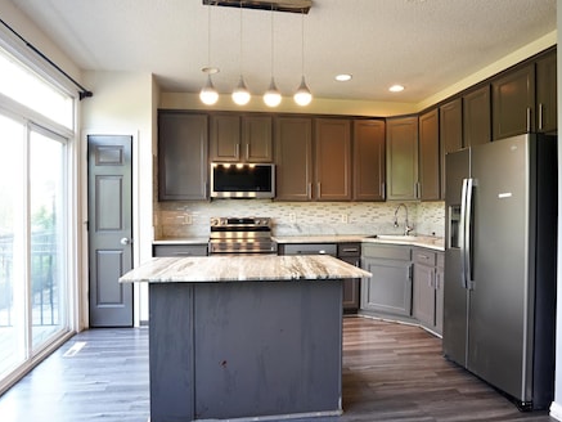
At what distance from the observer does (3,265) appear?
2.82m

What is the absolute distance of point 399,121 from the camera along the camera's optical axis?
15.5ft

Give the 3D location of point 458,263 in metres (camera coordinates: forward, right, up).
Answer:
(2.98, 1.40, -0.41)

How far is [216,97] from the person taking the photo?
2.57 metres

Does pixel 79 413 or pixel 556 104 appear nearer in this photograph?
pixel 79 413

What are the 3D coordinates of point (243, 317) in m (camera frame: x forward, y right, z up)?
(2.24, -0.22, -0.63)

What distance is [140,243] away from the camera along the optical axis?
404cm

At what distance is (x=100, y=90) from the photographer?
13.0 ft

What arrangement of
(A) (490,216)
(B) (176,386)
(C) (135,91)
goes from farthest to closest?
(C) (135,91) → (A) (490,216) → (B) (176,386)

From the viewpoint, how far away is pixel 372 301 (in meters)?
4.41

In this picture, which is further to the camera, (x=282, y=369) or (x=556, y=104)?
(x=556, y=104)

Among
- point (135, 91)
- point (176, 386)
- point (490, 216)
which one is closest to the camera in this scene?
point (176, 386)

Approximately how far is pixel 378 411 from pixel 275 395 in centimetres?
67

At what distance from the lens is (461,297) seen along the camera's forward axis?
296 cm

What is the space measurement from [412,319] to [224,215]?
252 cm

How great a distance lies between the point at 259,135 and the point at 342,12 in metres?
2.03

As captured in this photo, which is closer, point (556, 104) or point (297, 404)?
point (297, 404)

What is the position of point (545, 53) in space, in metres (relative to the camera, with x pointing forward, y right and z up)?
(2.82, 1.98, 1.17)

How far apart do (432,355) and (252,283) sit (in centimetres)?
199

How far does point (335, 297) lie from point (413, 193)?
2727 mm

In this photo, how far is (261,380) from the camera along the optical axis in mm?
2256

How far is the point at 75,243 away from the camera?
380 cm

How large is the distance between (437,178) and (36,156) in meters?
3.99
